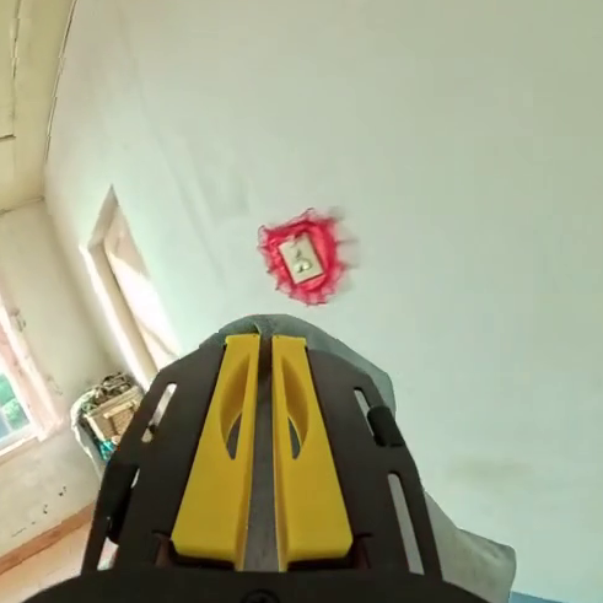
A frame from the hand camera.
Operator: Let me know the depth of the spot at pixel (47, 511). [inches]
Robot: 107.1in.
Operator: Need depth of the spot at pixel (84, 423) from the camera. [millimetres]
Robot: 2719mm.
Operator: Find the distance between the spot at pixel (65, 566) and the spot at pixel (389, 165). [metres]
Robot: 4.149m.
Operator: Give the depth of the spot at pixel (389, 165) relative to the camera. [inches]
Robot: 26.9in.
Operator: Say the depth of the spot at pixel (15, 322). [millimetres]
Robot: 2907mm.
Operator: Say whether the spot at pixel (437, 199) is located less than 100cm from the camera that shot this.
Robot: Yep.
